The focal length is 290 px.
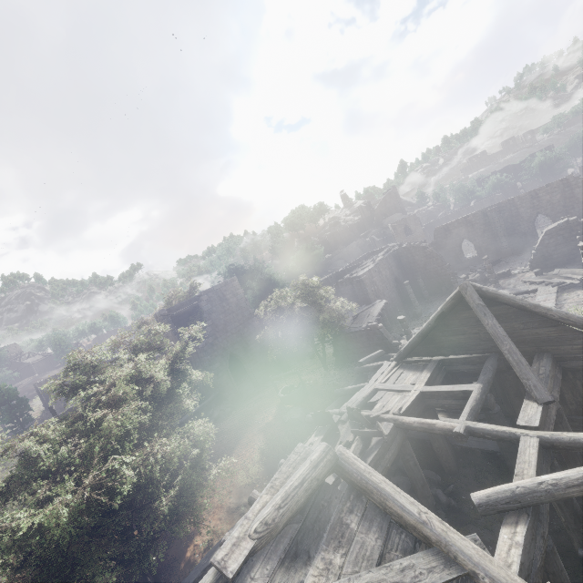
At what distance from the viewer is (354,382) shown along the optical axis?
54.0 feet

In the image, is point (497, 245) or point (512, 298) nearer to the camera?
point (512, 298)

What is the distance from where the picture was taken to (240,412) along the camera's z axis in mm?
21094

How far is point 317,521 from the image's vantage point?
4.66 m

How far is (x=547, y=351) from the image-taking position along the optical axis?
10531 mm

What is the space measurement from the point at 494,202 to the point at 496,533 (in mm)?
77815

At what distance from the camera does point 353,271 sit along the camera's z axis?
4075cm

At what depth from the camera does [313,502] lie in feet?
16.2

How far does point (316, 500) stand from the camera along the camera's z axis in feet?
16.3

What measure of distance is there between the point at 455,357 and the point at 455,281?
21.9 meters

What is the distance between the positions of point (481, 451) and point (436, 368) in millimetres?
3418

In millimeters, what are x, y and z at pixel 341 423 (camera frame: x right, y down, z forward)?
(2024, 5366, 11883)

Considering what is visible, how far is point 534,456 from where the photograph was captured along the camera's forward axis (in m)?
7.05

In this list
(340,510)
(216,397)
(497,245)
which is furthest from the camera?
(497,245)

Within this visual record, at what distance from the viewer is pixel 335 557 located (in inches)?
166

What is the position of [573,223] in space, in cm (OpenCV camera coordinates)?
(2551, -614, 2638)

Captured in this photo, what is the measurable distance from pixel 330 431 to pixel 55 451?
9.47 m

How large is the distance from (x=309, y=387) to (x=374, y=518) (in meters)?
16.8

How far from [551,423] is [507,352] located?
213cm

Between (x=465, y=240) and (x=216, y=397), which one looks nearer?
(x=216, y=397)

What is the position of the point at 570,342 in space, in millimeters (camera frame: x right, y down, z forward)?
(9556, 1761, 9977)

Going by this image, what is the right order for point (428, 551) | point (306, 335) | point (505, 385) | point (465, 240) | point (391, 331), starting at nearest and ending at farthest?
point (428, 551)
point (505, 385)
point (306, 335)
point (391, 331)
point (465, 240)

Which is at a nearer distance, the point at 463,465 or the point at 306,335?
the point at 463,465
